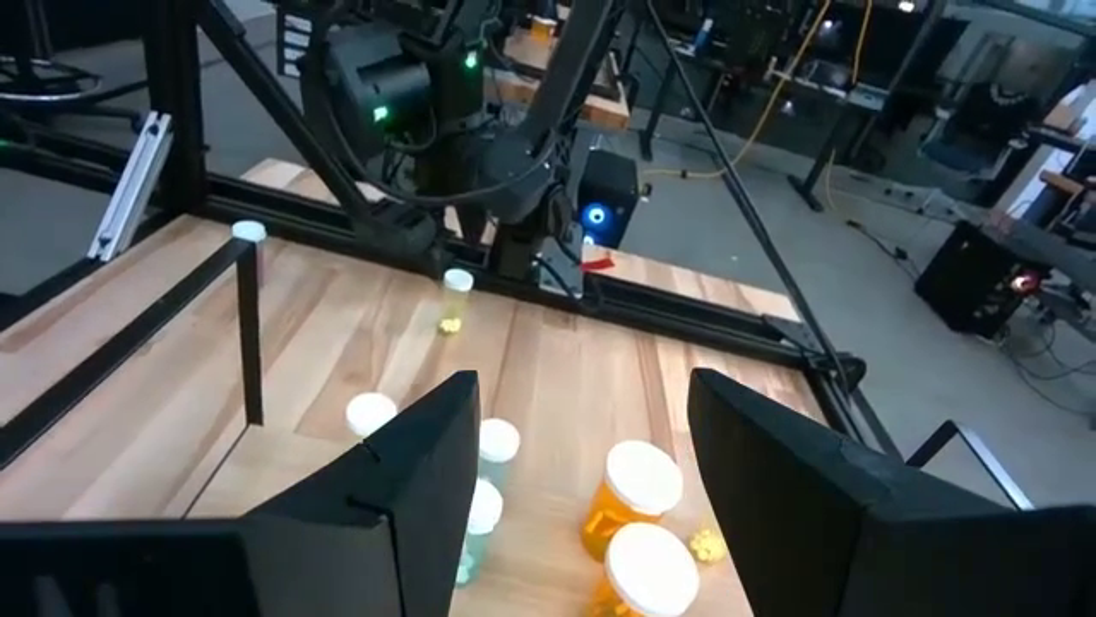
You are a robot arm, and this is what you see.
**Can I get the width of the white cap near (644,480)?**
approx. 45 mm

**Please report the distance between the lens and the white cap near (644,480).**
approx. 308 mm

